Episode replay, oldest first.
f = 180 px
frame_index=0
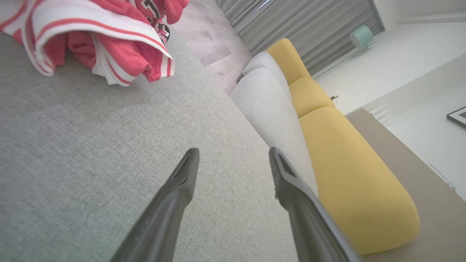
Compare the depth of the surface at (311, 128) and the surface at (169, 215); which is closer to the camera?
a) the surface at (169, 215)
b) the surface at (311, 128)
a)

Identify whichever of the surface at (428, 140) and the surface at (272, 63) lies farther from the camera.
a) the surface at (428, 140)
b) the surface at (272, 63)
b)

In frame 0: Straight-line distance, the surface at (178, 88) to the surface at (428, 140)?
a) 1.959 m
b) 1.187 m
a)

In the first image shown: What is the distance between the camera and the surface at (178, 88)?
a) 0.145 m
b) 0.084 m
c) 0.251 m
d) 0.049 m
c)

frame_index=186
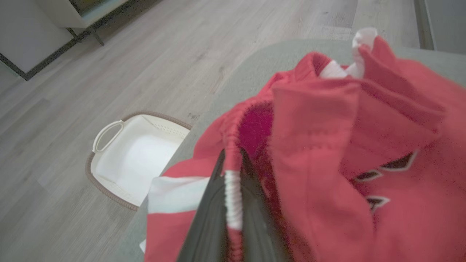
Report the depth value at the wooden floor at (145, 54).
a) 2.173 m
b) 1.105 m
b)

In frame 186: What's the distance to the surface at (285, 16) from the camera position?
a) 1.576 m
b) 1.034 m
b)

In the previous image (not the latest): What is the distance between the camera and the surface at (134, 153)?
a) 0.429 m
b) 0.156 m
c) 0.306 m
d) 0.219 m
b)

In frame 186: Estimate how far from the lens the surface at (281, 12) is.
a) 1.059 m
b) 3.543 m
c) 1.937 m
a)

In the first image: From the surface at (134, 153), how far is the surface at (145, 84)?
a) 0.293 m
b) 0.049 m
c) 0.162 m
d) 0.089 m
d)

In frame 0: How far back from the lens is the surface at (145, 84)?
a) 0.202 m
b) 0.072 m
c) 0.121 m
a)

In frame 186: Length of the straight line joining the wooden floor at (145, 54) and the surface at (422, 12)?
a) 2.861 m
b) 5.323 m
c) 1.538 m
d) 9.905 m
c)

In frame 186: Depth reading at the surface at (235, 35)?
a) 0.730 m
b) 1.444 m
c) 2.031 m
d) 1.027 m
d)

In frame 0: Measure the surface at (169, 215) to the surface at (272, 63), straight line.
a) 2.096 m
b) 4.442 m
a)

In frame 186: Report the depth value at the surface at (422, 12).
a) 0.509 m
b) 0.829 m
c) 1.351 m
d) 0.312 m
b)

